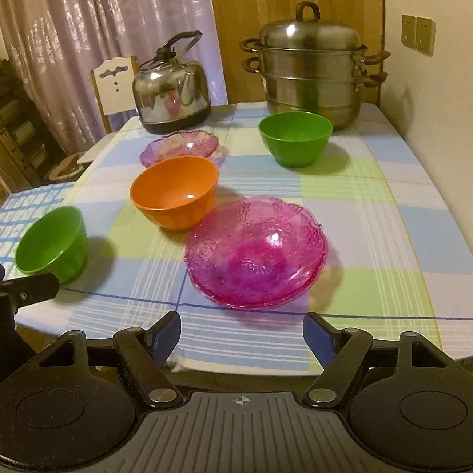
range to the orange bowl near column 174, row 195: 47.8cm
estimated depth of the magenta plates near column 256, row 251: 38.0cm
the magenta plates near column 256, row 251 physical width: 17.6cm
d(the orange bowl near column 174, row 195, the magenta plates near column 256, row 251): 20.1cm
